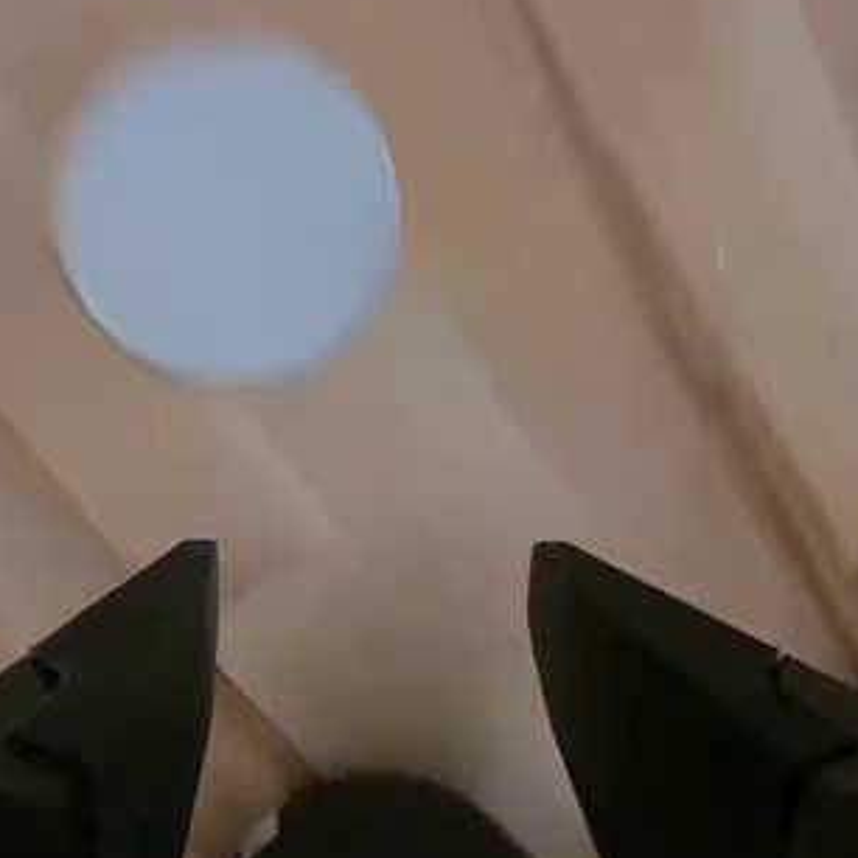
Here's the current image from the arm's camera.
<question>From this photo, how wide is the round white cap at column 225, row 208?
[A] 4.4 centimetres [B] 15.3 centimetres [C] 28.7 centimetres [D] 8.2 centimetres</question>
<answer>[A] 4.4 centimetres</answer>
